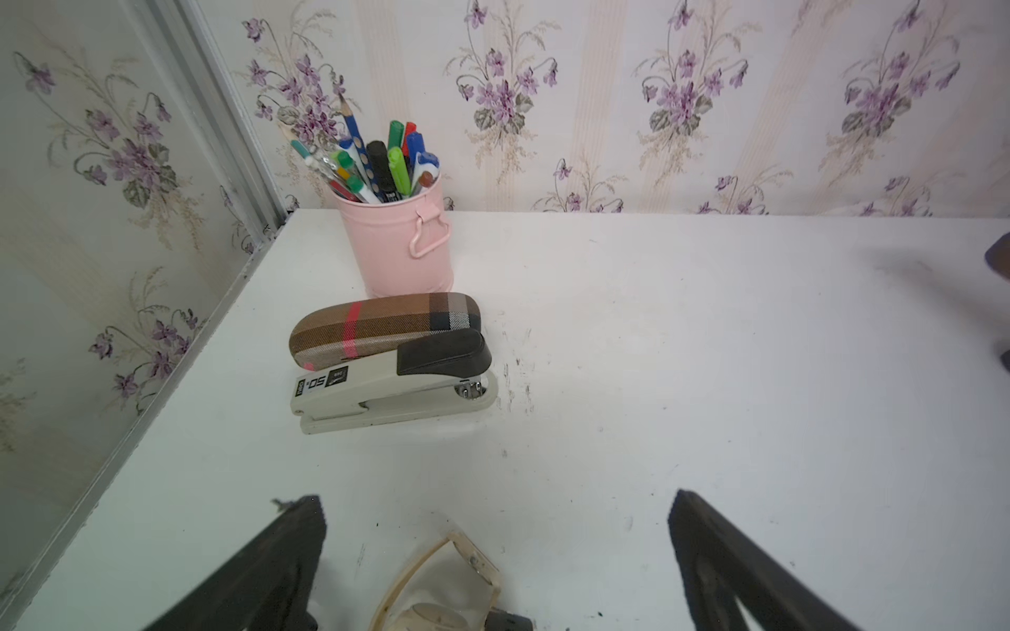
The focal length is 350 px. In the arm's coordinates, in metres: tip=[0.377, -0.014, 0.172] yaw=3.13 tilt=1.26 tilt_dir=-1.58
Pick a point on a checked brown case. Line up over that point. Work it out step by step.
Checked brown case: pixel (382, 327)
Spot straight below the gripper: (499, 603)
Gap right in the picture ≈ -0.093 m
Gap up in the picture ≈ 0.161 m
Picture right, in the arm's axes = (cos(yaw), sin(yaw)) = (cos(3.13), sin(3.13)) = (-1.000, 0.012)
Picture up, in the arm's axes = (-sin(yaw), cos(yaw)) = (-0.012, -1.000)
Move = gap right × picture right + gap up × picture up = -0.093 × (-1.000, 0.012) + 0.161 × (-0.012, -1.000) = (0.091, -0.162) m
Target = tip + move = (0.377, -0.014) + (0.091, -0.162) = (0.468, -0.176) m
Distance to move = √(0.091² + (-0.162)²) = 0.186 m
Lined up already (within 0.02 m)? 0.186 ≥ 0.02, so no
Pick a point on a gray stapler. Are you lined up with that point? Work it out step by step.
Gray stapler: pixel (393, 387)
Spot straight below the gripper: (499, 603)
Gap right in the picture ≈ -0.076 m
Gap up in the picture ≈ 0.113 m
Picture right, in the arm's axes = (cos(yaw), sin(yaw)) = (cos(3.13), sin(3.13)) = (-1.000, 0.012)
Picture up, in the arm's axes = (-sin(yaw), cos(yaw)) = (-0.012, -1.000)
Move = gap right × picture right + gap up × picture up = -0.076 × (-1.000, 0.012) + 0.113 × (-0.012, -1.000) = (0.075, -0.114) m
Target = tip + move = (0.377, -0.014) + (0.075, -0.114) = (0.452, -0.128) m
Distance to move = √(0.075² + (-0.114)²) = 0.136 m
Lined up (within 0.02 m)? 0.136 ≥ 0.02, so no
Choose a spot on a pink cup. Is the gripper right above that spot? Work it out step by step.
Pink cup: pixel (398, 245)
Spot straight below the gripper: (499, 603)
Gap right in the picture ≈ -0.082 m
Gap up in the picture ≈ 0.211 m
Picture right, in the arm's axes = (cos(yaw), sin(yaw)) = (cos(3.13), sin(3.13)) = (-1.000, 0.012)
Picture up, in the arm's axes = (-sin(yaw), cos(yaw)) = (-0.012, -1.000)
Move = gap right × picture right + gap up × picture up = -0.082 × (-1.000, 0.012) + 0.211 × (-0.012, -1.000) = (0.079, -0.212) m
Target = tip + move = (0.377, -0.014) + (0.079, -0.212) = (0.456, -0.226) m
Distance to move = √(0.079² + (-0.212)²) = 0.226 m
Lined up (within 0.02 m)? 0.226 ≥ 0.02, so no
